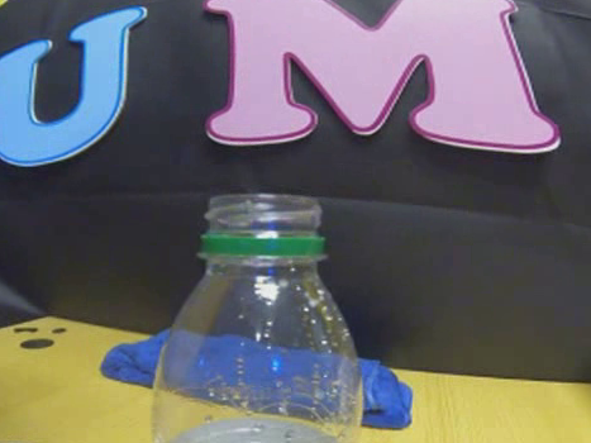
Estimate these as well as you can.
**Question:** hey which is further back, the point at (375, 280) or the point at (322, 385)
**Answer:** Ranking the point at (375, 280) and the point at (322, 385) by depth, the farther comes out as the point at (375, 280).

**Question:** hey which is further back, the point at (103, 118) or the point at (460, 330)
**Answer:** Ranking the point at (103, 118) and the point at (460, 330) by depth, the farther comes out as the point at (103, 118).

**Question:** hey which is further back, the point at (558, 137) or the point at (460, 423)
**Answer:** Ranking the point at (558, 137) and the point at (460, 423) by depth, the farther comes out as the point at (558, 137).

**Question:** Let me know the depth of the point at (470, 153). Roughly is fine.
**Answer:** Seen from the camera, the point at (470, 153) lies at a depth of 394 mm.

